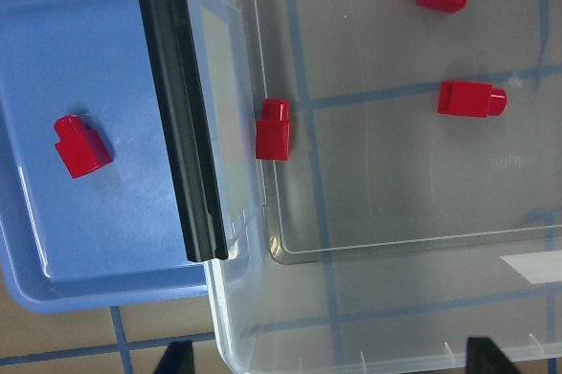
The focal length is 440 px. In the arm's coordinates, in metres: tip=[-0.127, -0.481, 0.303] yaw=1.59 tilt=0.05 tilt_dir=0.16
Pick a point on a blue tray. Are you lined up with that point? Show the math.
Blue tray: pixel (93, 240)
Where the gripper would land: (304, 199)
Error right in the image ≈ -0.223 m
Error up in the image ≈ -0.042 m
Image right, in the arm's axes = (cos(yaw), sin(yaw)) = (cos(1.59), sin(1.59)) = (-0.019, 1.000)
Image up, in the arm's axes = (-sin(yaw), cos(yaw)) = (-1.000, -0.019)
Move = error right × image right + error up × image up = -0.223 × (-0.019, 1.000) + (-0.042) × (-1.000, -0.019) = (0.046, -0.222) m
Goal = tip + move = (-0.127, -0.481) + (0.046, -0.222) = (-0.081, -0.703) m
Length of the move = √(0.046² + (-0.222)²) = 0.227 m
Lined up (within 0.02 m)? 0.227 ≥ 0.02, so no
